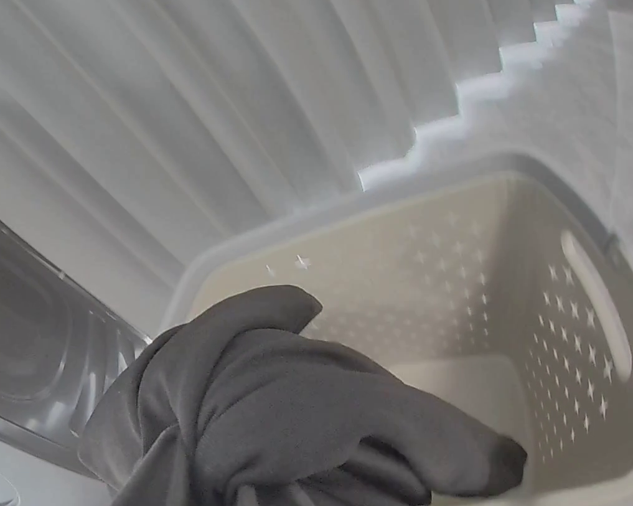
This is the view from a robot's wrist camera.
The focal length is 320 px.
Between the point at 373,142 and the point at 45,368, the one that comes first in depth is the point at 45,368.
The point at 125,17 sits 0.40 m from the camera.
The real-world distance between the point at 275,168 and the point at 373,142 is approximately 0.26 m.
Of the point at 231,267 and the point at 342,107, the one in front from the camera's view is the point at 231,267.
The point at 101,72 has a depth from the camera of 0.48 m.
